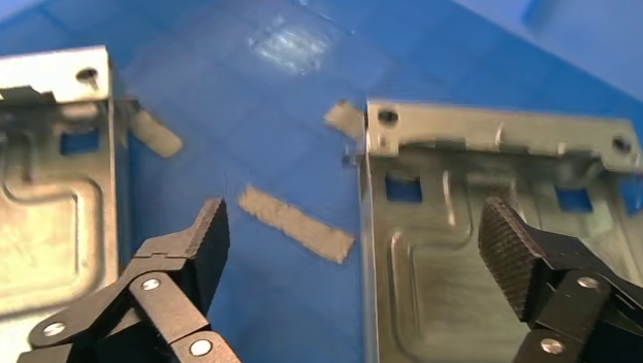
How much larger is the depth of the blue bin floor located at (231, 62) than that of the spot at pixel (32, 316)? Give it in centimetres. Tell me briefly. 7.9 centimeters, approximately.
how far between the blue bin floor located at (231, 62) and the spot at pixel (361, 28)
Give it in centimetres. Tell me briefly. That's roughly 7.3 centimeters.
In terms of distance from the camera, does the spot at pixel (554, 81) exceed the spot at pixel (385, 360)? yes
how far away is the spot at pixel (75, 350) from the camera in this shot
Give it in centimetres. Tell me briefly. Roughly 8.8 centimeters from the viewpoint.
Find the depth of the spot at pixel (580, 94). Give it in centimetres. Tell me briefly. Close to 23.4 centimeters.
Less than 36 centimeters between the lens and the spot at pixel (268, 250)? yes
